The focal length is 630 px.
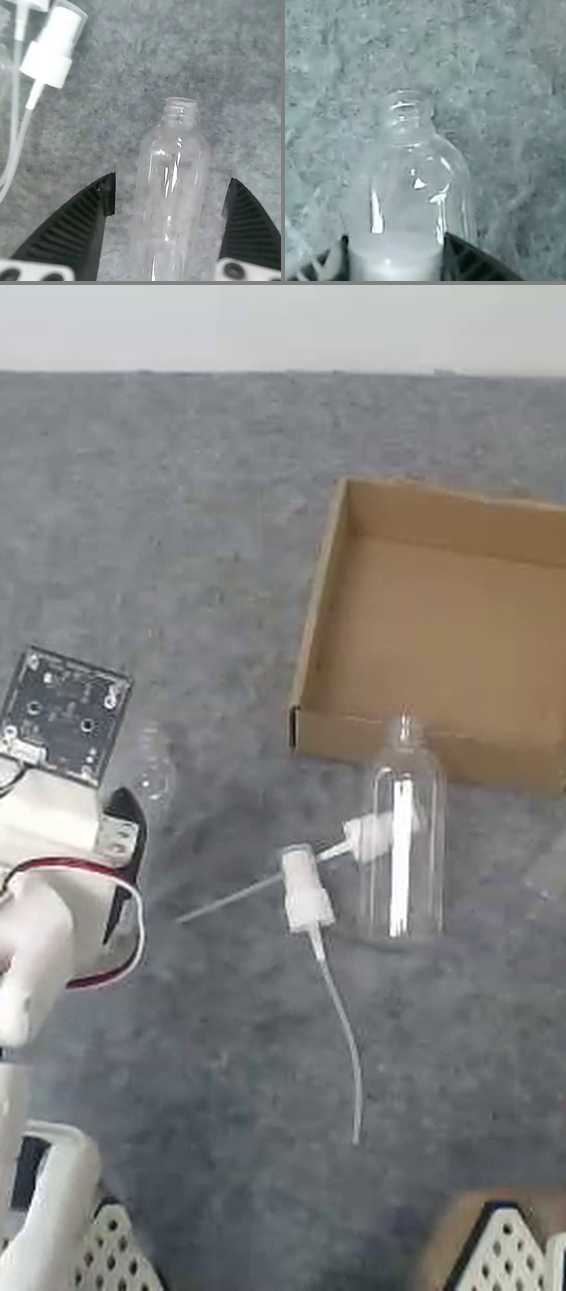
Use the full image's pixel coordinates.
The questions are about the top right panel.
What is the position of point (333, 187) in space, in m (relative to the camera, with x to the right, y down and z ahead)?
(-0.033, 0.017, 0.225)

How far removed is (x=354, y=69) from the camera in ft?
0.80

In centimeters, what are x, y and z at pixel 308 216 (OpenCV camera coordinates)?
(-4.1, 2.7, 22.2)

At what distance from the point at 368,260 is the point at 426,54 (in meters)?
0.13

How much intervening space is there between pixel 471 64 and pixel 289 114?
7.1cm

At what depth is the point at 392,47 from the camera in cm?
24.6

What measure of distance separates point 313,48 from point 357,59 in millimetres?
19

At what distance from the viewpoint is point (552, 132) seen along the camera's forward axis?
8.82 inches

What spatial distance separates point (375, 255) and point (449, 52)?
12.9 centimetres

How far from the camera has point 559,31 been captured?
0.24 metres

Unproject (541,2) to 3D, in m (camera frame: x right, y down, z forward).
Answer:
(0.045, -0.053, 0.246)

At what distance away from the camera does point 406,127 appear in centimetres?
23.2

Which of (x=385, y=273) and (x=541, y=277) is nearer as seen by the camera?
(x=385, y=273)

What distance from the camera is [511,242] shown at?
0.688 ft

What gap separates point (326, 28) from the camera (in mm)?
253

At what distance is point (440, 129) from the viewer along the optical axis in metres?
0.23

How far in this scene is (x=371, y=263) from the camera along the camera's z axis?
126 millimetres

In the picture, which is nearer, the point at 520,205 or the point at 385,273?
the point at 385,273

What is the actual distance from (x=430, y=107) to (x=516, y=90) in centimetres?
3.2
